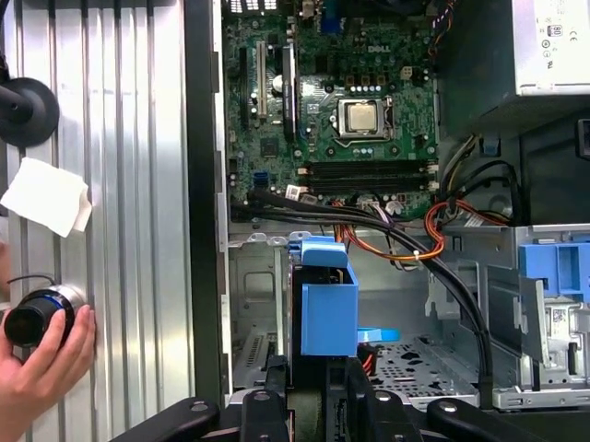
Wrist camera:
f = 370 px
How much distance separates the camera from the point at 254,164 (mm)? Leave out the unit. 422
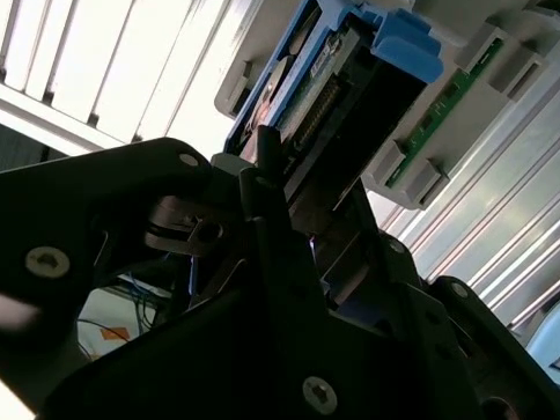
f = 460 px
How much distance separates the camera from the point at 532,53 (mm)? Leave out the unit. 330
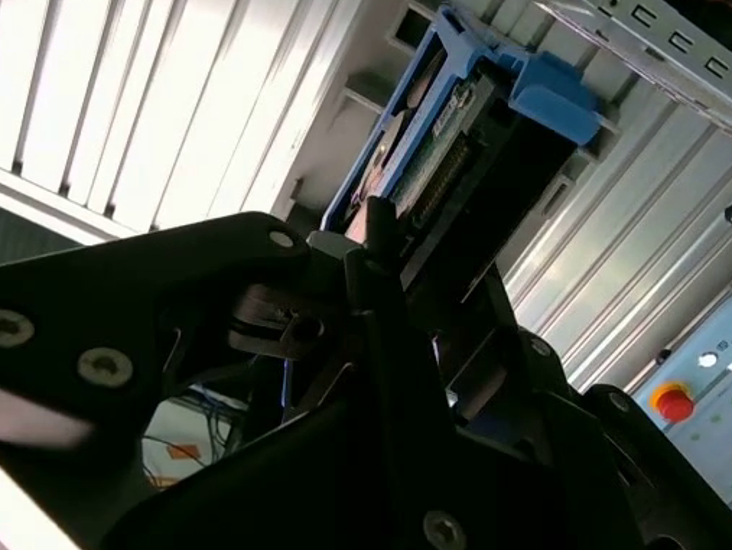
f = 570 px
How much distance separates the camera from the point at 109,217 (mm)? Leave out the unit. 506
